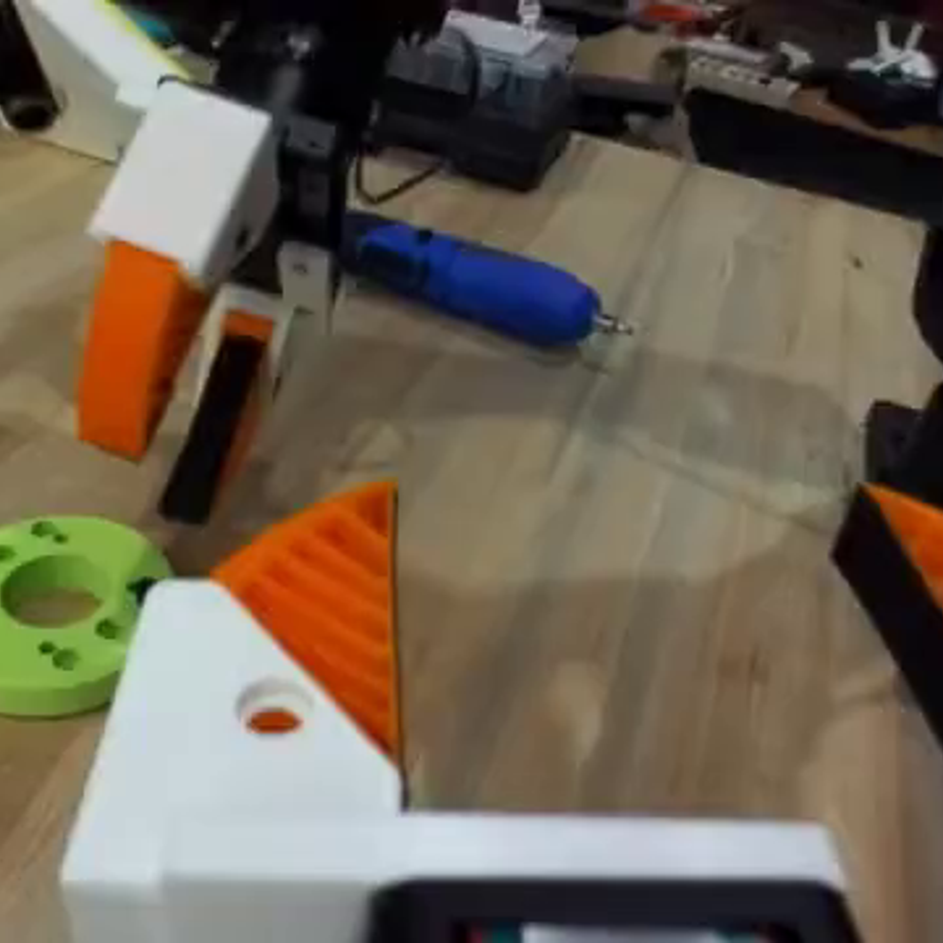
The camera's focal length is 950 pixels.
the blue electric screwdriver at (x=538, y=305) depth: 565 millimetres
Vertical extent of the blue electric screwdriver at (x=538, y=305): 41 millimetres
